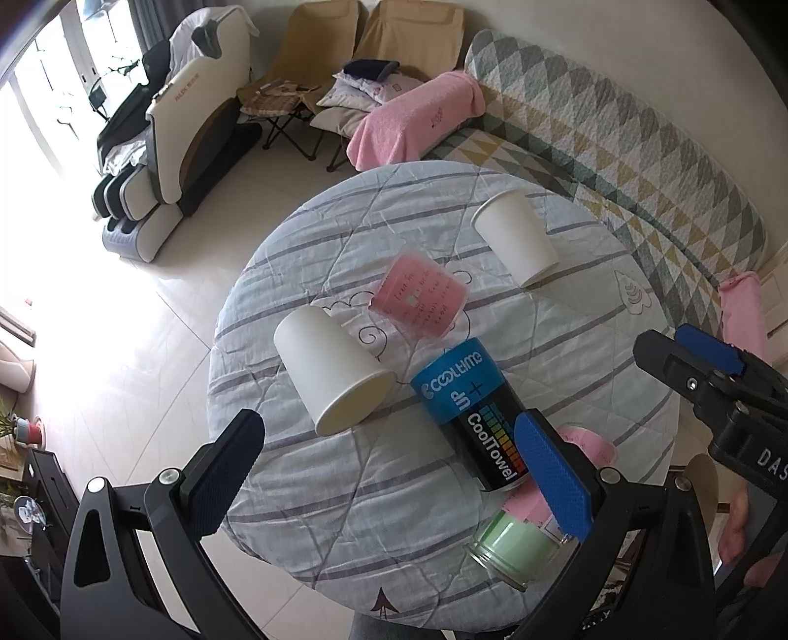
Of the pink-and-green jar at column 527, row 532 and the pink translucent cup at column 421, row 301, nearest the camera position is the pink-and-green jar.
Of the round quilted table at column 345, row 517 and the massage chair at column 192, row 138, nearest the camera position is the round quilted table.
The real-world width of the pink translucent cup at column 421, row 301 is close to 65 mm.
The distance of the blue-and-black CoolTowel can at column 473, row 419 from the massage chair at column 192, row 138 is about 1608 mm.
